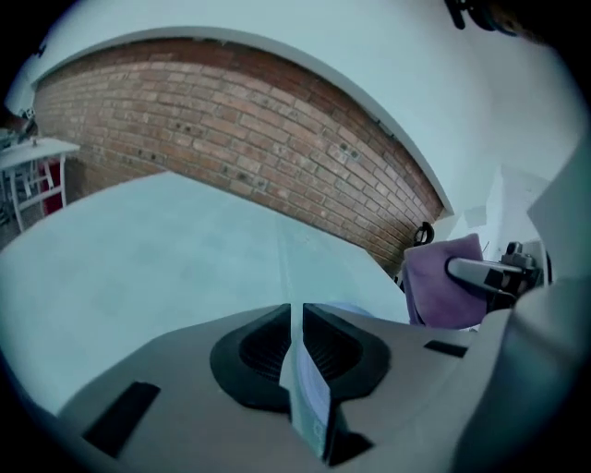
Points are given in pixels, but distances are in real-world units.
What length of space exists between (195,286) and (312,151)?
26.41 inches

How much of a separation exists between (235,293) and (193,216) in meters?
0.251

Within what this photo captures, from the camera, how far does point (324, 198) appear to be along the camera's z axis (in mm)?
711

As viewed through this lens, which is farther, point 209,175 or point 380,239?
point 380,239

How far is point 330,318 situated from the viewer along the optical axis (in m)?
0.080

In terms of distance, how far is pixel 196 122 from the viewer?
0.443 meters

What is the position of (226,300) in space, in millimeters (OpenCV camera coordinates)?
(-108, 103, 194)

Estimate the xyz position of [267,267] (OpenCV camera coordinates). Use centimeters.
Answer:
(-6.4, 7.4, 30.8)

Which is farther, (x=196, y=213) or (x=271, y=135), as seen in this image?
(x=271, y=135)

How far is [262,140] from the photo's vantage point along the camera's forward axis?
54.3 centimetres

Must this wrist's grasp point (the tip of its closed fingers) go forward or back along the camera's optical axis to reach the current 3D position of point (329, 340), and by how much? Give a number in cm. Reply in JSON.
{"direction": "back", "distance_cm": 3.8}

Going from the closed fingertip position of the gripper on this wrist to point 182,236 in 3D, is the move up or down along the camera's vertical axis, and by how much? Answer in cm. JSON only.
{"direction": "up", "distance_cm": 5.0}

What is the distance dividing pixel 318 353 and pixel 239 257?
0.253 meters

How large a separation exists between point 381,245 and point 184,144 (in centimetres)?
133.3

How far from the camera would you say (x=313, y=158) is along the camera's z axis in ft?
2.009

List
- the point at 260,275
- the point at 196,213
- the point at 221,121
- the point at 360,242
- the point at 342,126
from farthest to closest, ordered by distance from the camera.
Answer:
1. the point at 360,242
2. the point at 342,126
3. the point at 221,121
4. the point at 196,213
5. the point at 260,275

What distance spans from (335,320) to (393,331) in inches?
1.36

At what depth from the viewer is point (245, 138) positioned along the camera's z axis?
0.524 m

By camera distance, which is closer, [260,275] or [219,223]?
[260,275]

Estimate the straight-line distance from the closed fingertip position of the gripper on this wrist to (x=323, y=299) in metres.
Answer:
0.218

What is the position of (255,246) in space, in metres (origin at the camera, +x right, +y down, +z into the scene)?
(-0.104, 0.030, 0.354)

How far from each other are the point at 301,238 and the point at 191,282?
15.82 inches

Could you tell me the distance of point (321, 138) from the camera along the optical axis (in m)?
0.572

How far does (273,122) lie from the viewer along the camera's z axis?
51.2cm

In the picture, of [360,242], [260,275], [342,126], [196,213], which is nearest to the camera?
[260,275]

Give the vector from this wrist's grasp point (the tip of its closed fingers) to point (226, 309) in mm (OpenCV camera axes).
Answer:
(-111, 58, 73)

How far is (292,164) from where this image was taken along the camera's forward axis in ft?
2.007
